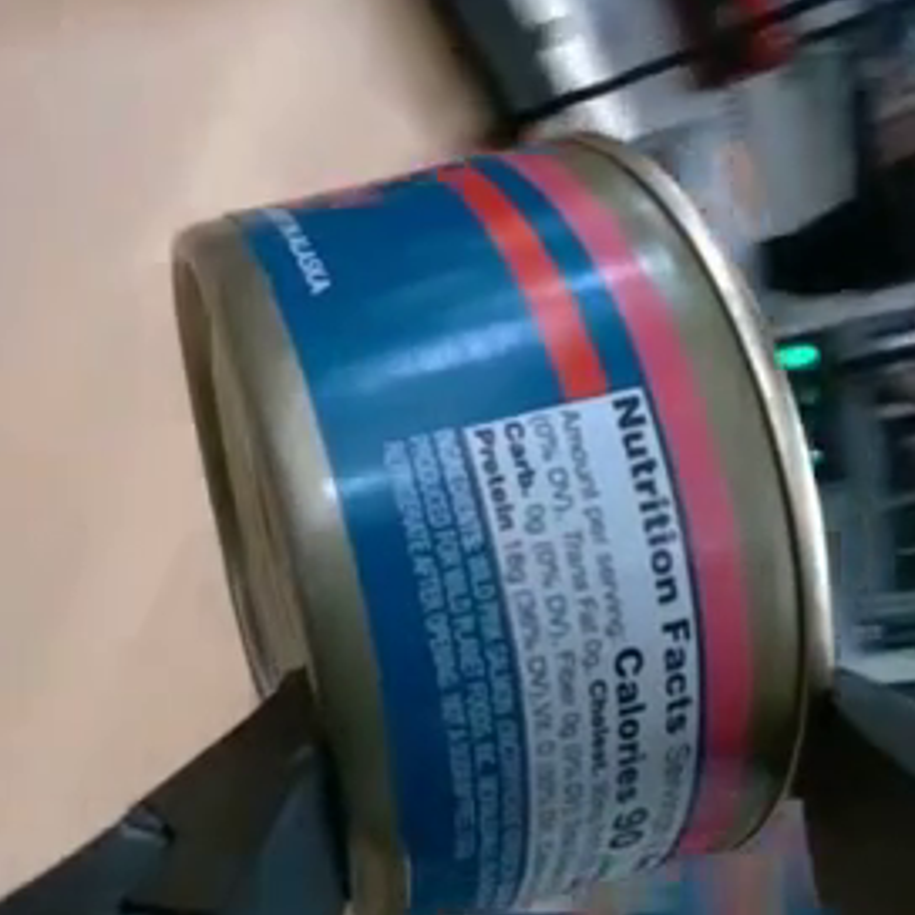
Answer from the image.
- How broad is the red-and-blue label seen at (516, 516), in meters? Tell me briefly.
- Somewhere near 0.031 m.
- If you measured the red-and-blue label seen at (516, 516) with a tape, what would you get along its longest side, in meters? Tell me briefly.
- About 0.067 m, I think.
